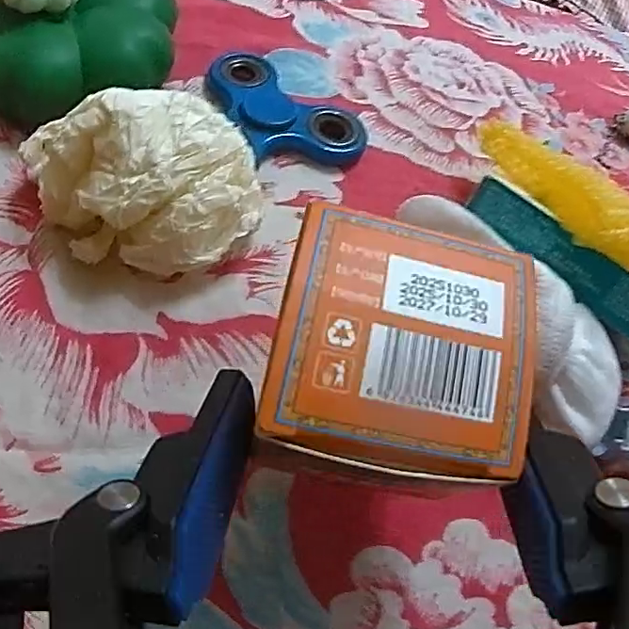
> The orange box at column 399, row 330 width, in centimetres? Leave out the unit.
4.4
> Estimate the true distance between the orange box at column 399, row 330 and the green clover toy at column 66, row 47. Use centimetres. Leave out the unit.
16.5
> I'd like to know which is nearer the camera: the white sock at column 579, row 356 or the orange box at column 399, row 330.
orange box
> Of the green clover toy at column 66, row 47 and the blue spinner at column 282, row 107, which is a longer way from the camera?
blue spinner
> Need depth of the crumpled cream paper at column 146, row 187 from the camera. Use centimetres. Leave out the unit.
14.6
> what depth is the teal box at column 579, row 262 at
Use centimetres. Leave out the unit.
17.7
